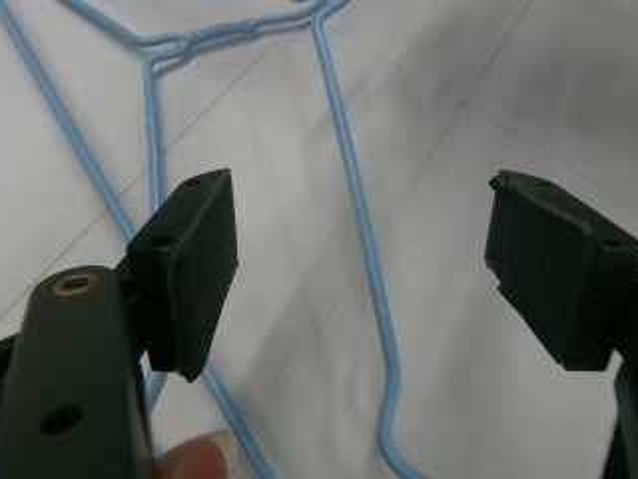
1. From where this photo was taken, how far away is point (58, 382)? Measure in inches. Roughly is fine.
2 inches
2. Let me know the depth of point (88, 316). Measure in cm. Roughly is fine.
7 centimetres
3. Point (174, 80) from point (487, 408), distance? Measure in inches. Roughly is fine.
7 inches
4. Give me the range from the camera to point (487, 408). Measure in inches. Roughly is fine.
6 inches
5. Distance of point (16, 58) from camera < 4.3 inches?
no
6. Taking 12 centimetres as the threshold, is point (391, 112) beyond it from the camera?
yes
